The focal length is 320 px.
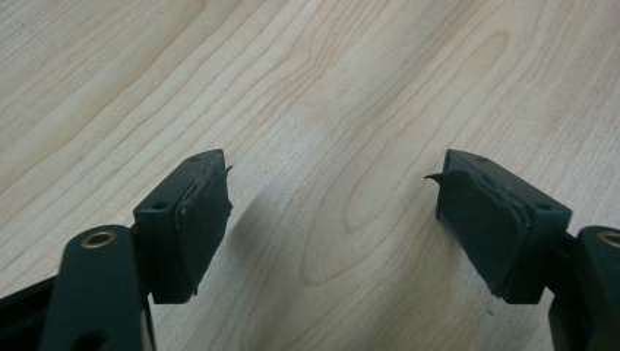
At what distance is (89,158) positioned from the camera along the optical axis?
0.125 m

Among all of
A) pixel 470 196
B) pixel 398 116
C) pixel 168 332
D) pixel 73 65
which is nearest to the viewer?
pixel 470 196

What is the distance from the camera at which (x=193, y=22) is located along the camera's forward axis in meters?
0.147

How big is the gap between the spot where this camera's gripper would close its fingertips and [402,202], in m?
0.023

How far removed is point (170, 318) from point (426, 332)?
0.079 metres

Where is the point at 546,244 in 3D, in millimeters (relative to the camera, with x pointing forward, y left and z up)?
(62, -47, -14)

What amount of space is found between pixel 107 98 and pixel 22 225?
0.058 metres

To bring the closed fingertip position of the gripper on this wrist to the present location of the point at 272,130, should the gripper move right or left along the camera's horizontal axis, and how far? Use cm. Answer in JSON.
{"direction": "left", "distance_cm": 2.4}

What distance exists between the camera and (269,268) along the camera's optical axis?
10.3 centimetres

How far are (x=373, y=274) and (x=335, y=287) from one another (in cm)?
1.3

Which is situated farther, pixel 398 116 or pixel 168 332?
pixel 398 116

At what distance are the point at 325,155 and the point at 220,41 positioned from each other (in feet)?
0.244

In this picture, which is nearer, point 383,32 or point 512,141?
point 512,141

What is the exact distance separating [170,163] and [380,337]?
9.5 cm

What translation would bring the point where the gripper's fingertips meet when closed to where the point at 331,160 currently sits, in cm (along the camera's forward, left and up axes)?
(0.4, 0.2, 0.8)

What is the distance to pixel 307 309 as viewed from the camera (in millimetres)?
97

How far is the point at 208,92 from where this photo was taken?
132mm

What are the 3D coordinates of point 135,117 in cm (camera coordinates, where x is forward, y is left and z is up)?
(13.1, 7.2, 2.4)

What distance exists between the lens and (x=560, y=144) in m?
0.109

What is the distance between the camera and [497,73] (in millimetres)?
122

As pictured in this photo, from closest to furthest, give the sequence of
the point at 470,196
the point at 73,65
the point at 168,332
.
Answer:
the point at 470,196 < the point at 168,332 < the point at 73,65

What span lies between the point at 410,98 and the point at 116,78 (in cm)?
12.6

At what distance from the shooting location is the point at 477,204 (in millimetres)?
76

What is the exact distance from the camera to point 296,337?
0.095 m

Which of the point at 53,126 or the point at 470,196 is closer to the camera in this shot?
the point at 470,196

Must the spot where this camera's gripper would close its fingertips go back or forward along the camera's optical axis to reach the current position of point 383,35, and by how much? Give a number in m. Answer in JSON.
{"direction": "forward", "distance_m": 0.023}

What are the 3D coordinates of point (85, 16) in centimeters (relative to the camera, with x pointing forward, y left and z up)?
(15.6, 11.1, 7.9)
